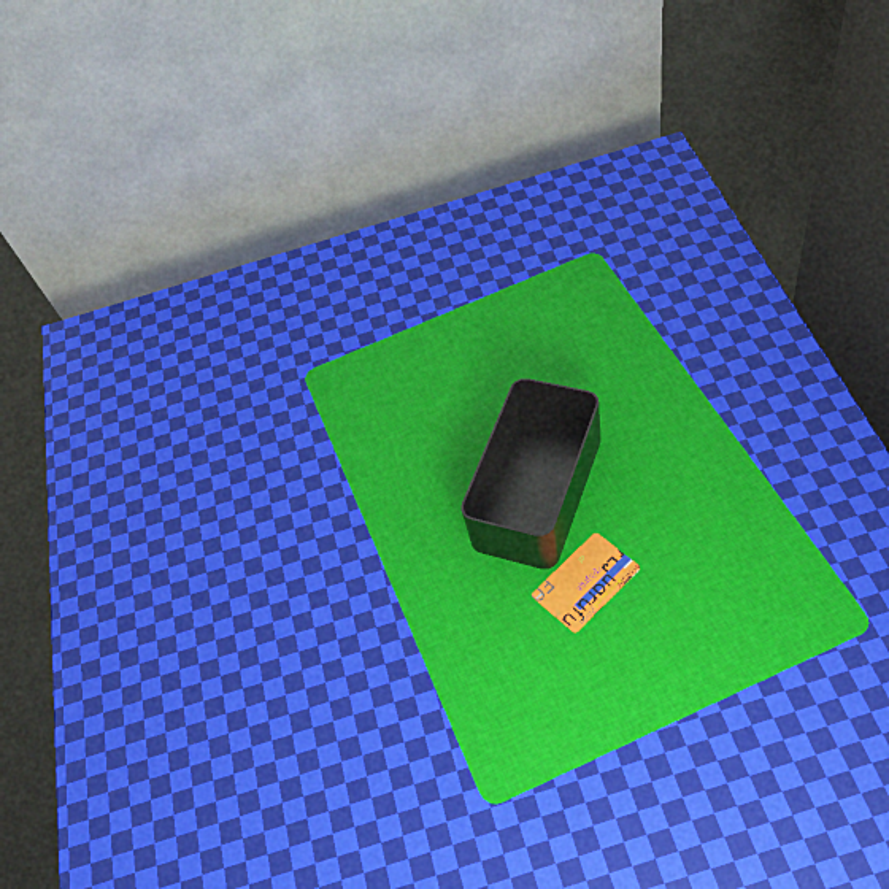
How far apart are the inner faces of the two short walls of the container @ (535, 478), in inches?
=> 6.1
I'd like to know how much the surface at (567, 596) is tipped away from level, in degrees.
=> 0
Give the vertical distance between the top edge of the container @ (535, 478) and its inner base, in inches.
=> 2.4
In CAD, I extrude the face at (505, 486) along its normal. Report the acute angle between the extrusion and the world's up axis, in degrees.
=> 1
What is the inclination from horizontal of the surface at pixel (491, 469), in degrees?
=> 89
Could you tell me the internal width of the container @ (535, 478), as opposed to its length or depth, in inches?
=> 3.2
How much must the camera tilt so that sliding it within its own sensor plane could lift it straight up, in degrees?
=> 54
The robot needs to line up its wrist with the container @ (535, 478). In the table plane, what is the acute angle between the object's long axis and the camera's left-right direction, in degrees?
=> 69
